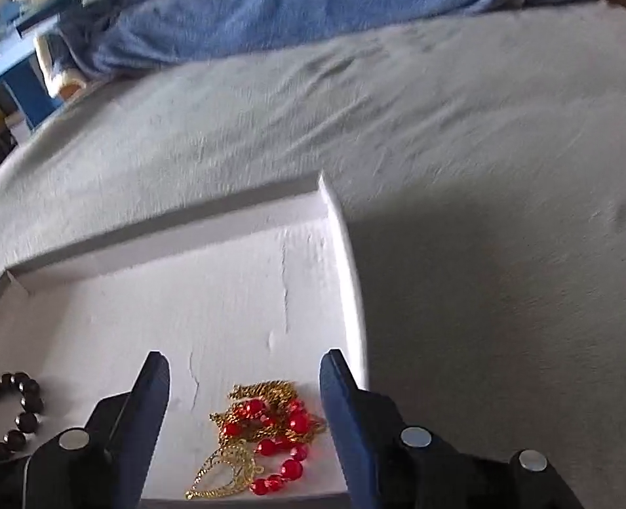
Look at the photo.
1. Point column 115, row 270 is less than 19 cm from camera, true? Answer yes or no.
No
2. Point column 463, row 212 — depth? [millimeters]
Around 254 mm.
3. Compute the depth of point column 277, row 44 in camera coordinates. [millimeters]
The camera is 764 mm from point column 277, row 44.
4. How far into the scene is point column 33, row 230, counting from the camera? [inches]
Around 16 in.
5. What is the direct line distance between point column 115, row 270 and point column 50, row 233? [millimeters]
I get 176 mm.
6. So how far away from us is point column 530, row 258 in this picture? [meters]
Depth: 0.21 m.
